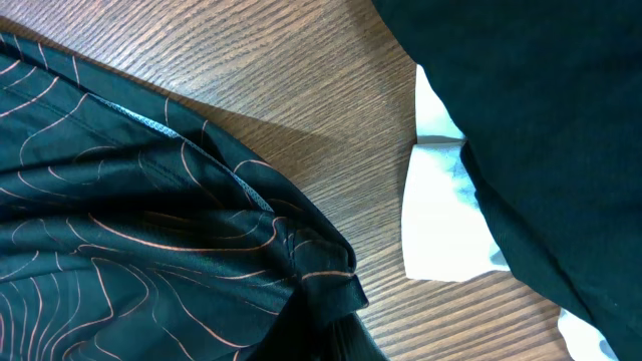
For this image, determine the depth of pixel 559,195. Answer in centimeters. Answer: 12.1 cm.
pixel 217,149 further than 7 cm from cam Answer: yes
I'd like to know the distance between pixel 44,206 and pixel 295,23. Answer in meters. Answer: Somewhere around 0.172 m.
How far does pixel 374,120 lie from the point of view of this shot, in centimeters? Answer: The depth is 15.6 cm.
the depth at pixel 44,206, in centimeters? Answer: It's roughly 18.2 cm from the lens.
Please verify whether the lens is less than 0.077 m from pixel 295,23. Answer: no
